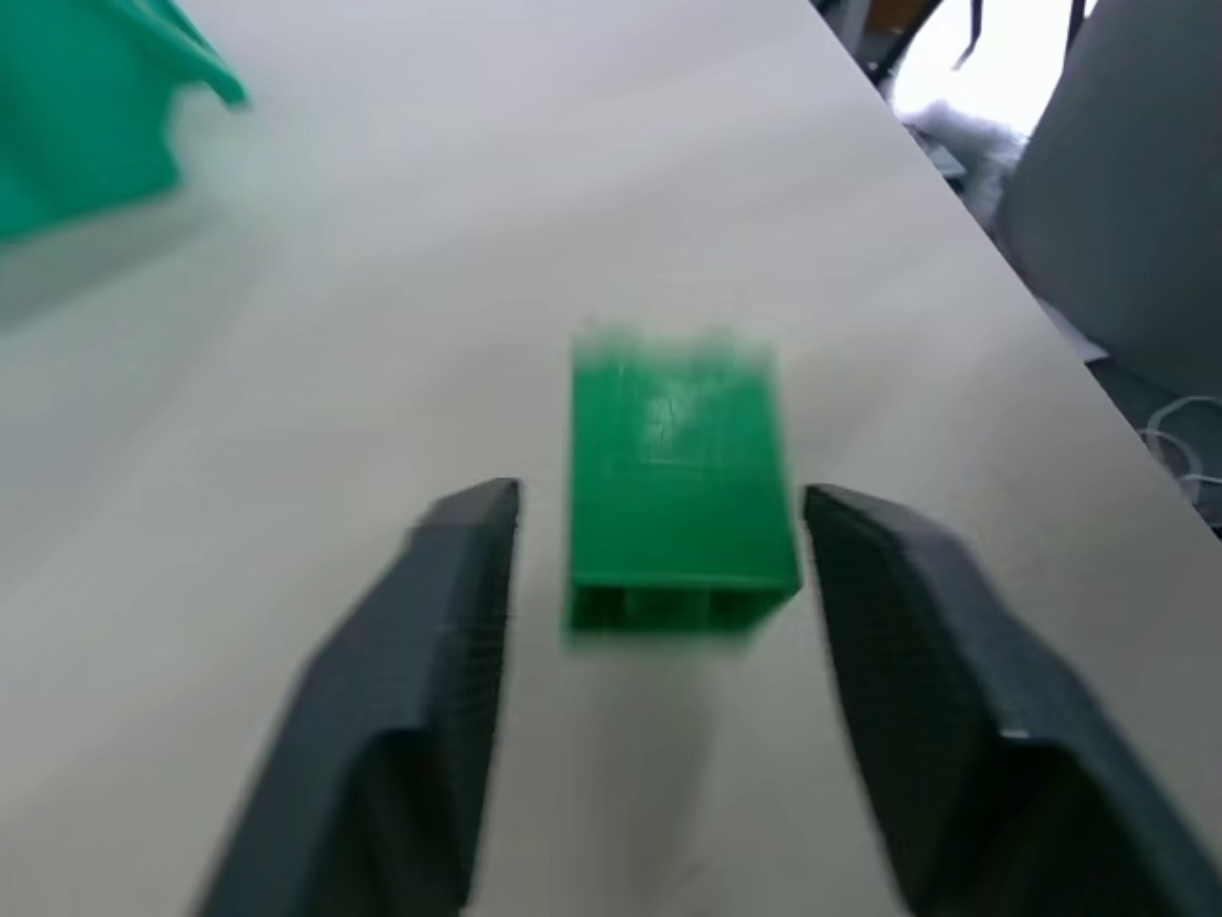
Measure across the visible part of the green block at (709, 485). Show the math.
True size ≈ 2.9 cm
Endpoints: (571, 485), (785, 485)
Size in the image = 785 - 571 = 214 px
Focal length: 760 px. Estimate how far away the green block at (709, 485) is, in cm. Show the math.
Depth = focal length · true size / size in the image = 760 · 2.9 / 214 = 10.3 cm
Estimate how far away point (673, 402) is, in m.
0.11
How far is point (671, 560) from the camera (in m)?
0.10
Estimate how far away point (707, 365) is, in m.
0.11
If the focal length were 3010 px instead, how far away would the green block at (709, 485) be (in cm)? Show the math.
Depth = focal length · true size / size in the image = 3010 · 2.9 / 214 = 40.8 cm
